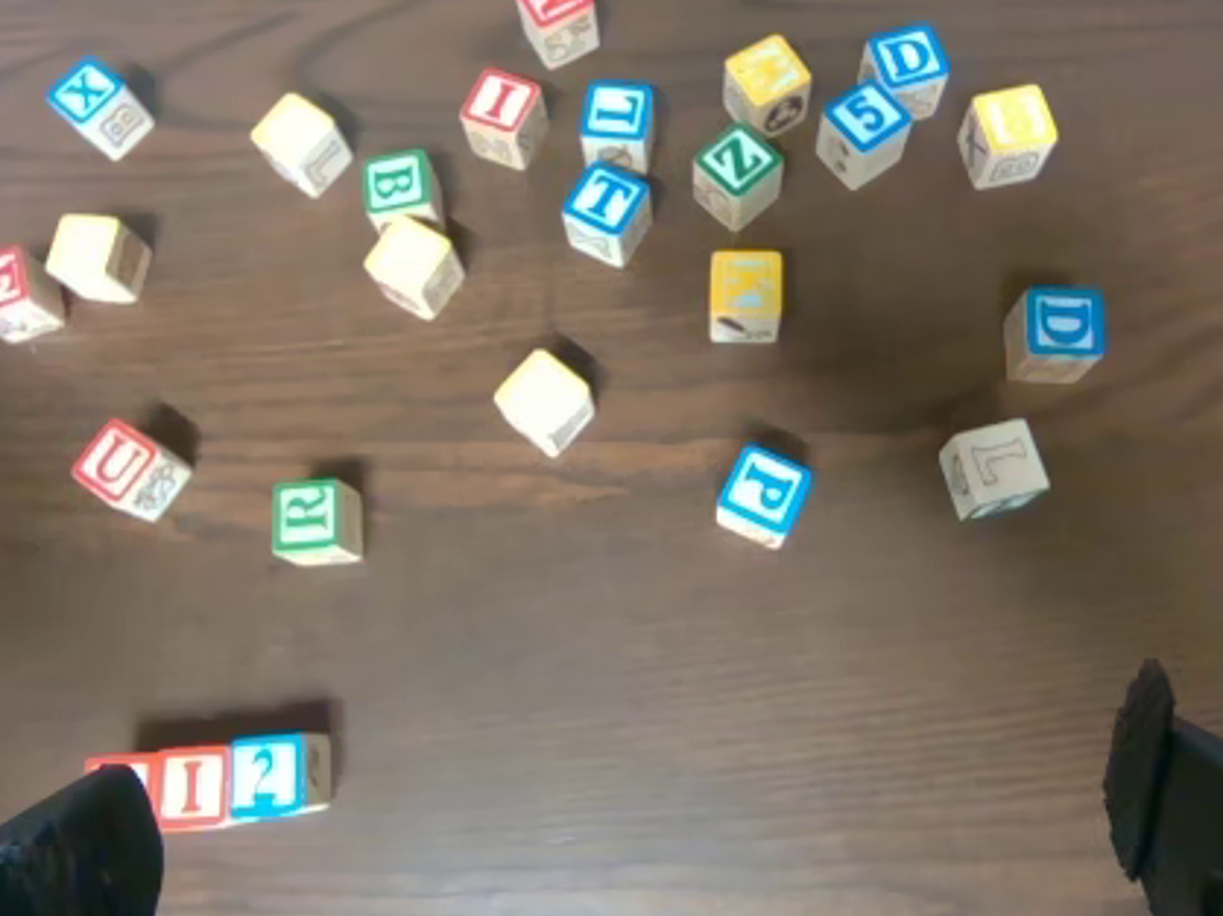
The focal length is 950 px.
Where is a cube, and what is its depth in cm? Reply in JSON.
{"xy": [990, 455], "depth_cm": 37.8}
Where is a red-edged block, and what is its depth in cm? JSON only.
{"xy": [191, 771], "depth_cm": 37.3}
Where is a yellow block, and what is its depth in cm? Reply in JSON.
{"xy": [770, 71], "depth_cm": 43.6}
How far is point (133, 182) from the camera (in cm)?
48.6
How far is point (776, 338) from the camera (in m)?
0.425
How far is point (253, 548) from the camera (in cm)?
42.7
